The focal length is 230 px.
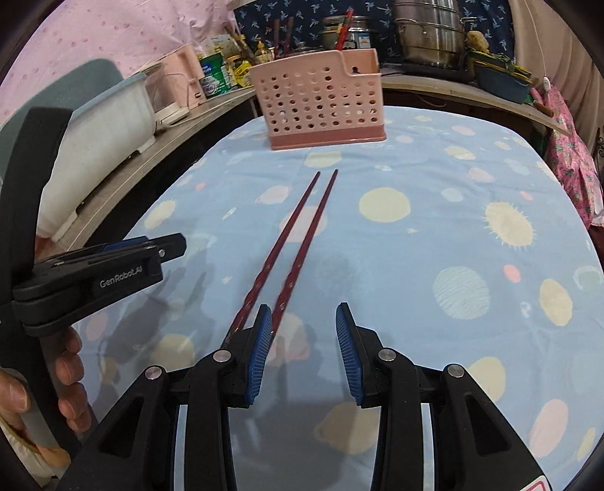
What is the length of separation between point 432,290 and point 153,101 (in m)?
0.903

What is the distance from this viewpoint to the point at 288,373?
13.8 cm

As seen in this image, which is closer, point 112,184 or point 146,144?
point 112,184

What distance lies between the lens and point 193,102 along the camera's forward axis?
0.614 metres

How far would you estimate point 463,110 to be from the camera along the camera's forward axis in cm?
52.0

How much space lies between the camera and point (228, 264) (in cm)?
21.0

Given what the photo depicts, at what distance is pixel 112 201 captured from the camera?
27.7 centimetres

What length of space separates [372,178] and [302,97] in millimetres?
158

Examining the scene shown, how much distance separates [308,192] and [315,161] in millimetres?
68

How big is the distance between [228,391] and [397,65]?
1.282 meters

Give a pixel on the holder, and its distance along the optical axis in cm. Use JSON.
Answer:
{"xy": [321, 102], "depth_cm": 27.8}

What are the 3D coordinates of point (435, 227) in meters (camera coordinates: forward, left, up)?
(0.185, -0.118, 0.023)

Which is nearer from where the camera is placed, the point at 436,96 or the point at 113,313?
the point at 113,313

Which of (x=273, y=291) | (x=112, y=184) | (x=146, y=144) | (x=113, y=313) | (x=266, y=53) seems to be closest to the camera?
(x=273, y=291)

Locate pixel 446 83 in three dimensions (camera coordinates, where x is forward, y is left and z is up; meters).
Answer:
(0.492, -0.455, 0.543)

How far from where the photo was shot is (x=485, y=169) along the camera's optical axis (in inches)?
8.79

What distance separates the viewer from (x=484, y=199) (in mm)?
192

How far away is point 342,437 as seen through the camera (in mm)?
104
